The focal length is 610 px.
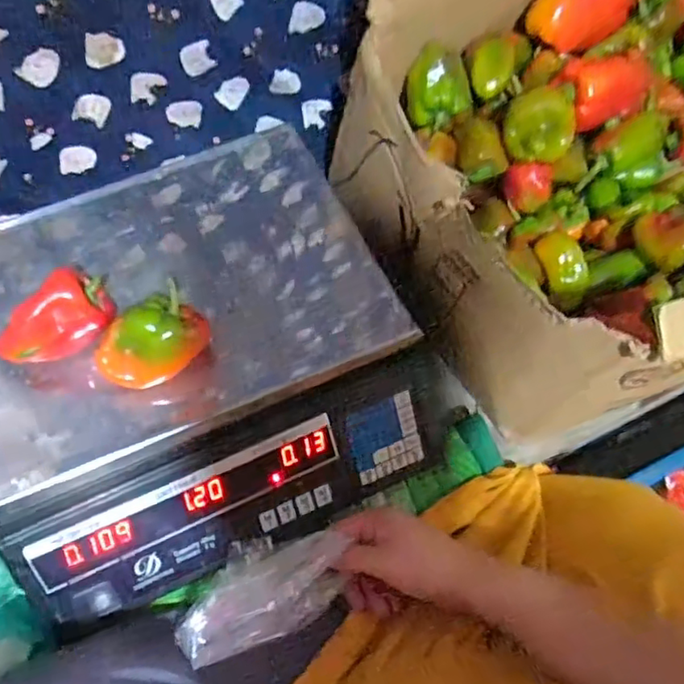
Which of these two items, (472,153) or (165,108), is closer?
(165,108)

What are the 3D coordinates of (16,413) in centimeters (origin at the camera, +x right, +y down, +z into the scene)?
(-22.6, 4.9, 39.5)

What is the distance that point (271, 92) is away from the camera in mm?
601

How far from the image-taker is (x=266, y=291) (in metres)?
0.801

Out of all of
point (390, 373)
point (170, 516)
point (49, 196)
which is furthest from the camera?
point (49, 196)

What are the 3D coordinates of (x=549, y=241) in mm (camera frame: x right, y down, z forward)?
(179, -84, 577)

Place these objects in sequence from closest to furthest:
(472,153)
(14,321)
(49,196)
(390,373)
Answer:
1. (14,321)
2. (390,373)
3. (49,196)
4. (472,153)

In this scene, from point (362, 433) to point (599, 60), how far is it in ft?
1.486

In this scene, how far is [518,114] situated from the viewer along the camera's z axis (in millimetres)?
600

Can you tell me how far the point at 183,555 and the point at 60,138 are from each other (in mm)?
362

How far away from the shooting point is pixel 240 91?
0.579m

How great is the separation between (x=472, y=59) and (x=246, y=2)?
20.6cm

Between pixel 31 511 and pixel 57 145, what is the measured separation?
1.026 ft

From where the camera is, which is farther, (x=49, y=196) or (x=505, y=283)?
(x=49, y=196)

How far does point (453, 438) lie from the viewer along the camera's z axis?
51.8 cm

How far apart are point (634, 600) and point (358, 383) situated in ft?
0.806

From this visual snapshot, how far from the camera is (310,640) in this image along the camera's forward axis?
16.45 inches

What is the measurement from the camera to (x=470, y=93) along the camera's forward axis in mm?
600

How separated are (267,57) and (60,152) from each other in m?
0.201

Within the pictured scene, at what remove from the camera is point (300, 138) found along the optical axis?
2.152ft

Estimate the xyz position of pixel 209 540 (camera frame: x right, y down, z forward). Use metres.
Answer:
(-0.100, 0.150, 0.435)

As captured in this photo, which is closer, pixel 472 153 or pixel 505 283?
pixel 505 283

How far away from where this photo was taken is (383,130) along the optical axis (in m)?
0.484
